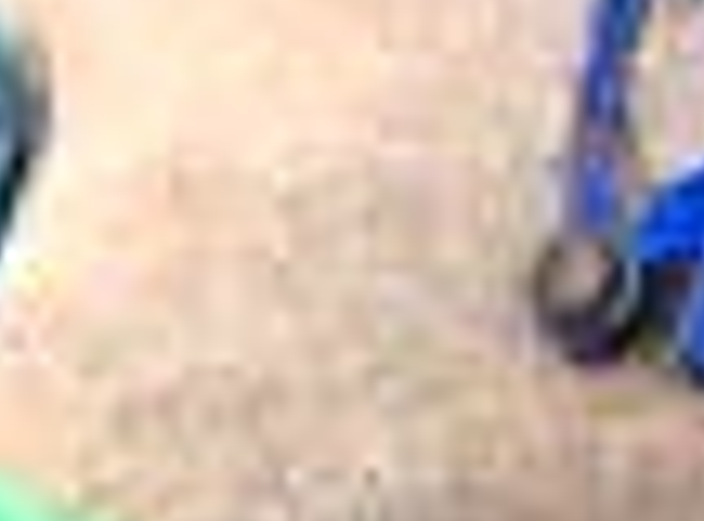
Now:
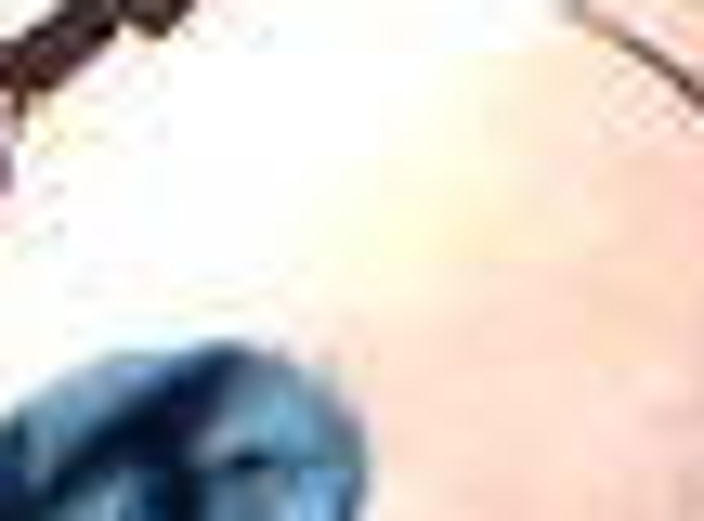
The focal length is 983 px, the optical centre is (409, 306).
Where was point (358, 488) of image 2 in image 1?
[30, 156]
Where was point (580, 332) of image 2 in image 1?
[302, 12]
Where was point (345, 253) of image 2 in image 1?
out of view
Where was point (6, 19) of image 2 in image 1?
out of view
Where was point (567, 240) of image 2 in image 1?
out of view
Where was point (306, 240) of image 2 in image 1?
out of view
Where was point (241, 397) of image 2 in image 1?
out of view
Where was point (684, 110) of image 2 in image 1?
out of view
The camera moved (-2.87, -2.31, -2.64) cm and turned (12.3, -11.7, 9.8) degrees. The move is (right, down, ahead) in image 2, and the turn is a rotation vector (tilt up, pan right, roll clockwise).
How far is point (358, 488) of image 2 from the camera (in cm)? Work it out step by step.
Match in image 1: (30, 156)
Lens distortion: too large to triangulate
Estimated depth ≈ 26.1 cm
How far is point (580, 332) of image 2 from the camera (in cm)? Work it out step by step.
Match in image 1: (302, 12)
Lens distortion: too large to triangulate
Estimated depth ≈ 23.9 cm
